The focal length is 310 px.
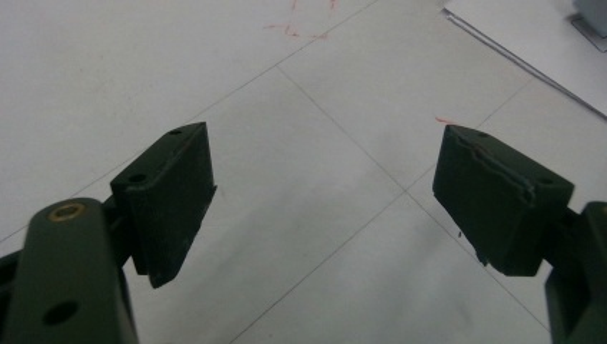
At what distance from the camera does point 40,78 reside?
166mm

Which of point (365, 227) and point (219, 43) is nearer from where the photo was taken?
point (365, 227)

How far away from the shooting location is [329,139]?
0.145 meters

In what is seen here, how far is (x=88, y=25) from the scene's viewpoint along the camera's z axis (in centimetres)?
18.1

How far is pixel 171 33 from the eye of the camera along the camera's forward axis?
0.577ft

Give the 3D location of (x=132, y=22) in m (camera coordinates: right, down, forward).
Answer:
(-0.100, -0.088, 0.181)

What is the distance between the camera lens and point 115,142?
14.8 cm

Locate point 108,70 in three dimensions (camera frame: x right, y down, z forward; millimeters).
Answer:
(-106, -55, 166)

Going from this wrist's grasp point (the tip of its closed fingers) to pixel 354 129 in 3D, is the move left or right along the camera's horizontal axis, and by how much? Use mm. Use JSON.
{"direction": "right", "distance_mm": 19}

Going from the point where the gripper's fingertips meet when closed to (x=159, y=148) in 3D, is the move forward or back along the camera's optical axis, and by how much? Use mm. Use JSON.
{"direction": "back", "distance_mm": 21}

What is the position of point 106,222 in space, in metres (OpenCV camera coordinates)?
(-0.044, 0.011, 0.069)

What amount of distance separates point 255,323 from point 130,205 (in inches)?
2.71

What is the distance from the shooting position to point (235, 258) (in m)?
0.125

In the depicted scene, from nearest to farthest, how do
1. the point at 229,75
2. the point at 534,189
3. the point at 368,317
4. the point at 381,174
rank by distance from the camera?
the point at 534,189 < the point at 368,317 < the point at 381,174 < the point at 229,75

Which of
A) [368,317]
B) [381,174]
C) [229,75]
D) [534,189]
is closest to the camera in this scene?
[534,189]

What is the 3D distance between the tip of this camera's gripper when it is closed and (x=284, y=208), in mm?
34

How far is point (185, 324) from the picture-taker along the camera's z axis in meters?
0.115

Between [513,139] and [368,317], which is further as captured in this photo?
[513,139]

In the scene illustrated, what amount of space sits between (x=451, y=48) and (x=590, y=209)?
5.00 inches

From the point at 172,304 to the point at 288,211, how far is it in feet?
0.187

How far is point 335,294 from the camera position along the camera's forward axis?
11.8 cm

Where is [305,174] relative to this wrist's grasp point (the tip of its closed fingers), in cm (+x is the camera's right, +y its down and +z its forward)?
(-0.4, 0.5, 3.1)

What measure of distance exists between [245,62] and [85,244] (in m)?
0.128

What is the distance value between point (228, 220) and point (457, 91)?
0.411ft

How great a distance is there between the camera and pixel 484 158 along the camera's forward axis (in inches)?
3.00

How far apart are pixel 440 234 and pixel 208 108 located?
0.121 meters

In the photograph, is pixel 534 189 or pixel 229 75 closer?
pixel 534 189
